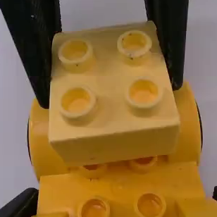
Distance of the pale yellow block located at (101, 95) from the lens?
Approximately 7.4 cm.
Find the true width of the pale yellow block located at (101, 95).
Somewhere near 3.2 cm.
